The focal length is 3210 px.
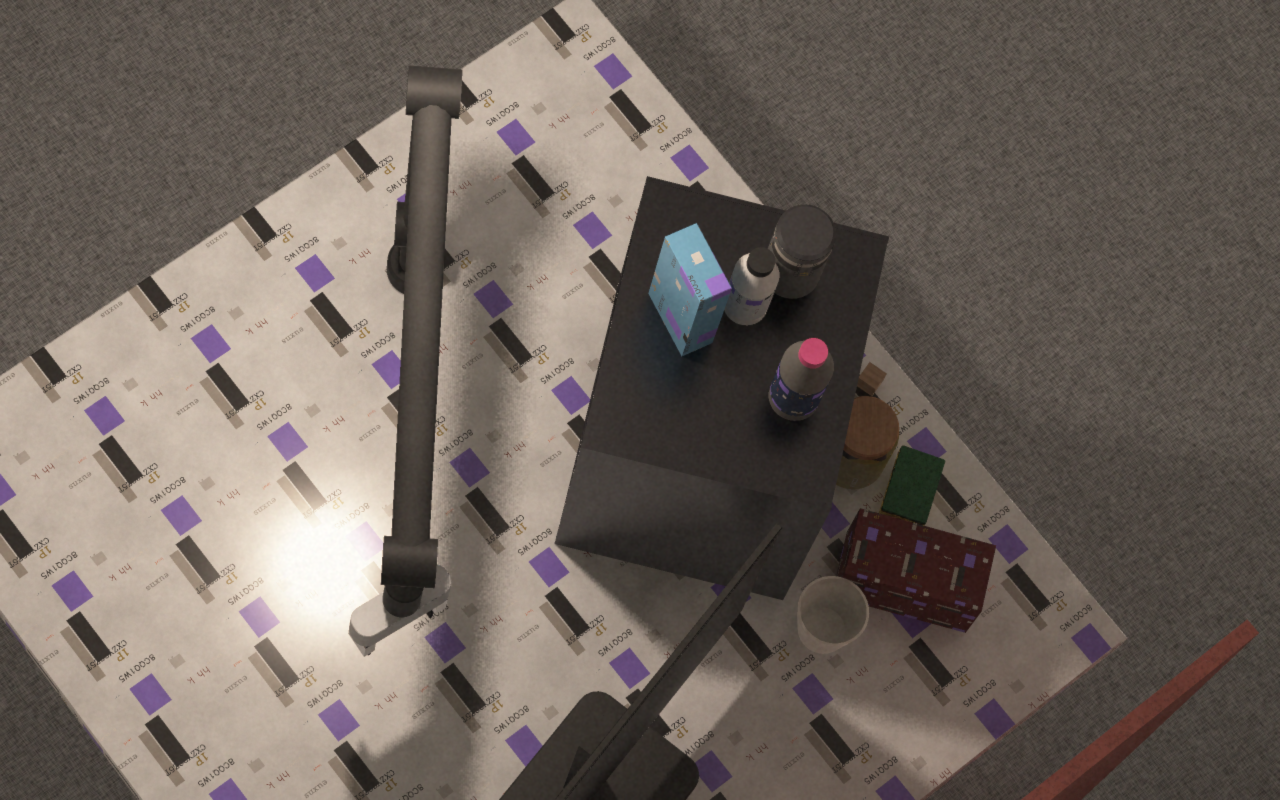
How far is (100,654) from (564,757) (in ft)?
1.816

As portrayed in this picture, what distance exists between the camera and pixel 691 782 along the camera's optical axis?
3.754 metres

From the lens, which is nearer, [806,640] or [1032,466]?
[806,640]

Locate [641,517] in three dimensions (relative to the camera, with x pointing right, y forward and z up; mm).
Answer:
(2, 3682, -135)

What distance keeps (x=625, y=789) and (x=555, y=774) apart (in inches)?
3.29

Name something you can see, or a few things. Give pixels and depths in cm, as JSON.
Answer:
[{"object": "box", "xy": [917, 569], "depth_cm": 378.0}, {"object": "bottle", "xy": [752, 286], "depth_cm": 348.4}]

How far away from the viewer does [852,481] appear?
3874 millimetres

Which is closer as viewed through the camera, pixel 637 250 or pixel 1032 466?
pixel 637 250

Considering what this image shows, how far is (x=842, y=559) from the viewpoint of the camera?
12.612 feet

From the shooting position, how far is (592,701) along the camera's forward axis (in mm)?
3774

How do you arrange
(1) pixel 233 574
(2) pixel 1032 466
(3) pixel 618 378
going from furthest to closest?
(2) pixel 1032 466
(1) pixel 233 574
(3) pixel 618 378

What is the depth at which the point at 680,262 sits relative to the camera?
11.202 feet

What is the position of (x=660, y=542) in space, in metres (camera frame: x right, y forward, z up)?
(0.024, 3.751, -0.166)

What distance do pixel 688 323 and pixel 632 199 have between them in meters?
0.559

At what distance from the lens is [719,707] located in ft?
12.461

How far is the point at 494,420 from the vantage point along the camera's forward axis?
3889mm

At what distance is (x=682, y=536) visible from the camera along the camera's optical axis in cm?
371.3

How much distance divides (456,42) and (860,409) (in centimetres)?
118.2
